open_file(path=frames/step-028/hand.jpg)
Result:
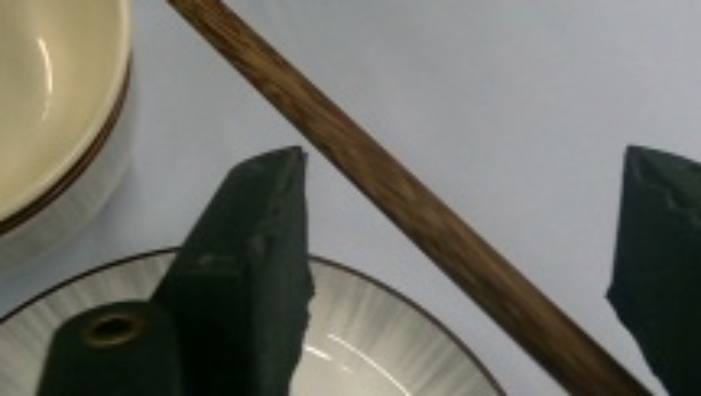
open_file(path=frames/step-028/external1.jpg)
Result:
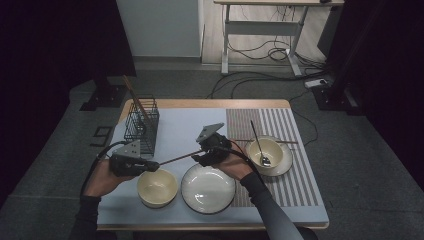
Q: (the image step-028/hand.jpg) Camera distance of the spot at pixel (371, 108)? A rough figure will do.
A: 277 mm or so.
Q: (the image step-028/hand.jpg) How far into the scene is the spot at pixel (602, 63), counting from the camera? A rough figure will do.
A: Depth: 292 mm.
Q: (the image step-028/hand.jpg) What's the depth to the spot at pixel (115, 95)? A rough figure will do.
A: 185 mm.
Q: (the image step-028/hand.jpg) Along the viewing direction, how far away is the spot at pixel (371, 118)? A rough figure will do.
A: I'd say 275 mm.
